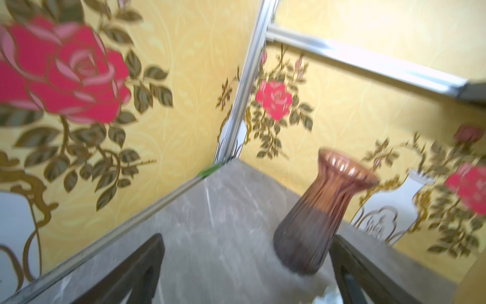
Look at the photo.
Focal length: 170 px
**Looking at the image, how far left or right of the fingertips is the smoky purple-brown vase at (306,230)?**
110mm right

**Does the TCP fall short of the smoky purple-brown vase after 80mm along its heading?**
yes

